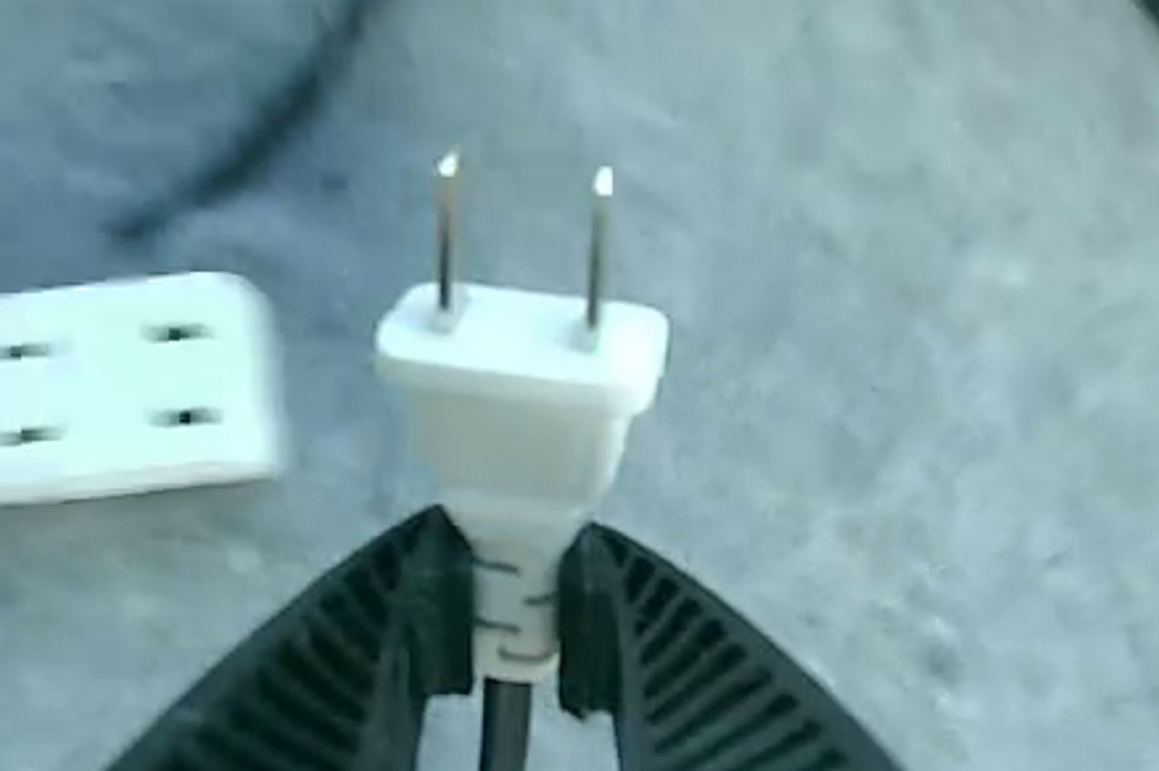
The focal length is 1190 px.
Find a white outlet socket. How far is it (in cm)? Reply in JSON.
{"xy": [83, 386], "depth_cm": 18.3}
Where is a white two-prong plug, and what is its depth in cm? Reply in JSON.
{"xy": [518, 381], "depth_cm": 11.5}
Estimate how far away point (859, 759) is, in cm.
9.3
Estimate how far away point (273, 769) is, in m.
0.092
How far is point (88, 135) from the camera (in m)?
0.205
